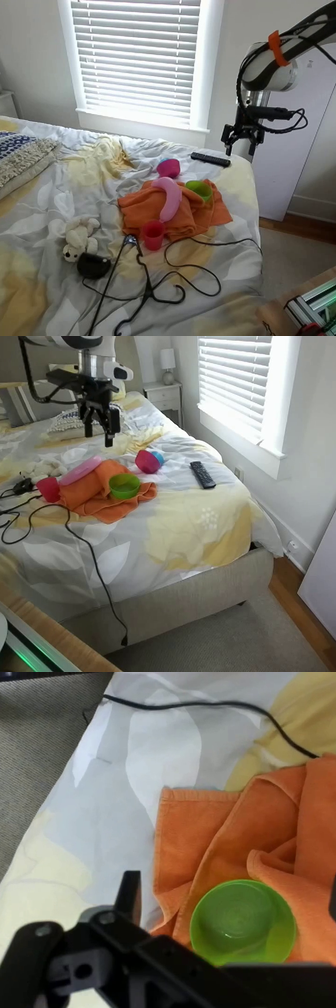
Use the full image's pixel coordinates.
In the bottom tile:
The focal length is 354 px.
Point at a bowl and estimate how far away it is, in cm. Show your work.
Location: (238, 918)
Edges: (190, 924), (294, 919)
Size in the image = sqrt((294 - 190)^2 + (924 - 919)^2) = 104 px
Actual size ≈ 11.9 cm
Distance from the camera = focal length * actual size / size in the image = 354 * 11.9 / 104 = 40.5 cm
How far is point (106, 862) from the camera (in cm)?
42.4
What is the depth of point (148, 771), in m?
0.41
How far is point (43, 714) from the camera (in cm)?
104.7
